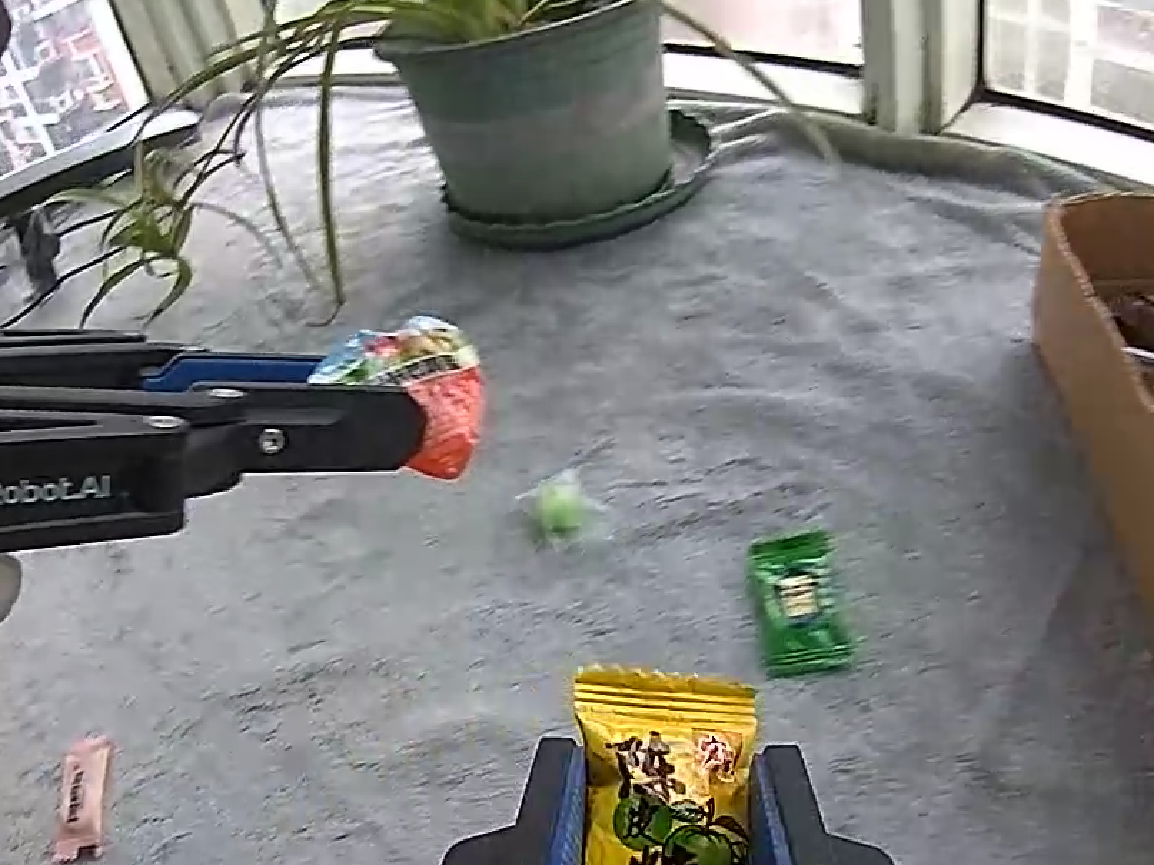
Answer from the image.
To move the view from the pink stick packet at x=85, y=798 over to the yellow candy packet at x=668, y=838, should the camera pan right or left? -> right
In a left-right flipped copy of this picture, which side would the pink stick packet at x=85, y=798 be on relative to the yellow candy packet at x=668, y=838, left or right? -> right
If the robot shifts sideways to the camera's left, does it go toward or away from the green packet at x=800, y=605? -> away from
